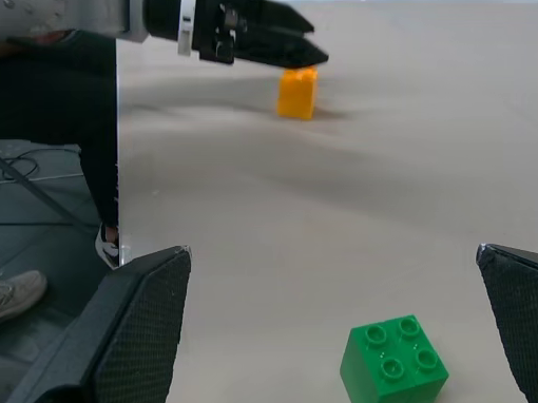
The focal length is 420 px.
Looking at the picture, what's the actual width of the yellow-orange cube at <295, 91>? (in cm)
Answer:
3.2 cm
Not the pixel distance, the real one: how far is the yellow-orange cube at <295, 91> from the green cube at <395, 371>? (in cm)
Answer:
26.1 cm
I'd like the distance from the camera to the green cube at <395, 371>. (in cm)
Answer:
16.4 cm
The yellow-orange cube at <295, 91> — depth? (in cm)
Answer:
36.0 cm
